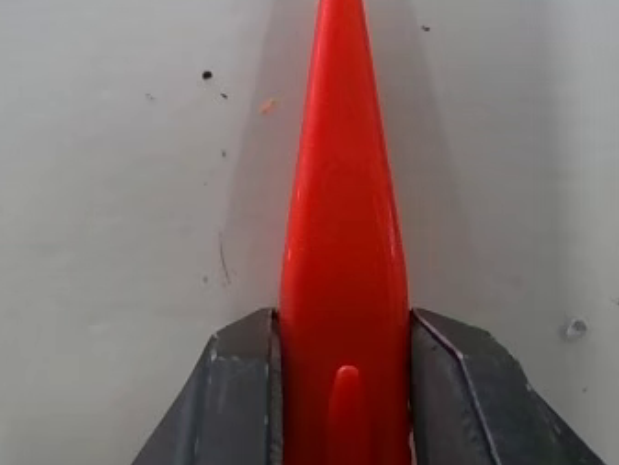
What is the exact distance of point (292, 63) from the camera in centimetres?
10.8

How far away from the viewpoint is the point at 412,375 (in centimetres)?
9.2

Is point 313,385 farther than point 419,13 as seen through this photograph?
No

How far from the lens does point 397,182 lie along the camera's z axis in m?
0.110

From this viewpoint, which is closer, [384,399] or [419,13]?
[384,399]

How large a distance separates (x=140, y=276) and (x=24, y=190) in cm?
2.0

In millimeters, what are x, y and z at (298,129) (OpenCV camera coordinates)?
(-2, -15, 106)

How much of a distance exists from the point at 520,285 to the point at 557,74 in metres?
0.032

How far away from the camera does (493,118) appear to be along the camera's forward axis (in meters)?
0.111

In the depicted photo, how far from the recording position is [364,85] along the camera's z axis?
98 mm

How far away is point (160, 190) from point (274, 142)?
1.8cm

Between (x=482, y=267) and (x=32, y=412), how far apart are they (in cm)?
6.7

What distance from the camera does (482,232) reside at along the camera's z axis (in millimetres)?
108

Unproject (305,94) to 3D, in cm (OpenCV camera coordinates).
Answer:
(-0.1, -2.0, 10.7)

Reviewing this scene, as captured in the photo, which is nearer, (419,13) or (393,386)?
(393,386)

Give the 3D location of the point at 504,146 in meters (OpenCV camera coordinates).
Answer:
(0.029, -0.013, 0.110)

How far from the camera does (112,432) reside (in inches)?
3.76

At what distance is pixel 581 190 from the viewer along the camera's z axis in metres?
0.109

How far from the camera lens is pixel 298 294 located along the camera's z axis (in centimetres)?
9.1

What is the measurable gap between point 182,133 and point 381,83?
0.030 meters

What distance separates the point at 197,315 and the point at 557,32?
0.224ft
